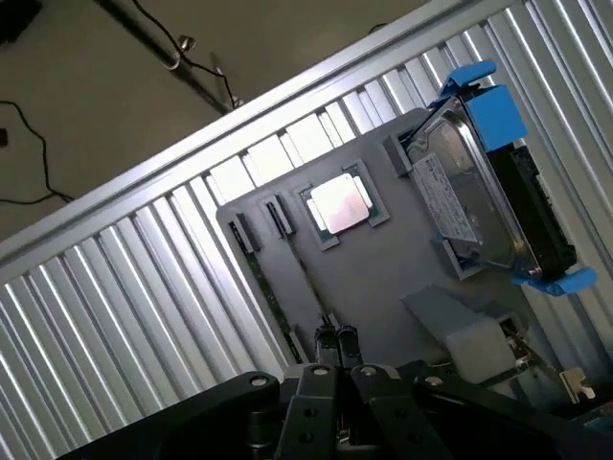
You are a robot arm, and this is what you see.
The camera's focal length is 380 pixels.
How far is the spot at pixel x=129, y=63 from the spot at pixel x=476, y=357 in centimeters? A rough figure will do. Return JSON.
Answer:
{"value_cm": 135}
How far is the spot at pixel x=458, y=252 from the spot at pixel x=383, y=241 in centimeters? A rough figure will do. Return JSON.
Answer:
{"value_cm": 7}
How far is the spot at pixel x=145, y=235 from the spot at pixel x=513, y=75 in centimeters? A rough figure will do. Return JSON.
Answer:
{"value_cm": 36}
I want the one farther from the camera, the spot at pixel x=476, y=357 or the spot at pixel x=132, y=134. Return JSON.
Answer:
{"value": "spot at pixel x=132, y=134"}
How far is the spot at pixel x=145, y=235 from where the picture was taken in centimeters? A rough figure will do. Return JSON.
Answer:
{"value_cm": 35}
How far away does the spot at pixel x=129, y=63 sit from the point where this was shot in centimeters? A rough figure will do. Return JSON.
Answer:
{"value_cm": 120}
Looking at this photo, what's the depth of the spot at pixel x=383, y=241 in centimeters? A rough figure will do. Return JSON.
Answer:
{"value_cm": 32}
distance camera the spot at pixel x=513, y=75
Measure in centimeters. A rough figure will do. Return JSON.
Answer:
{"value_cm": 32}
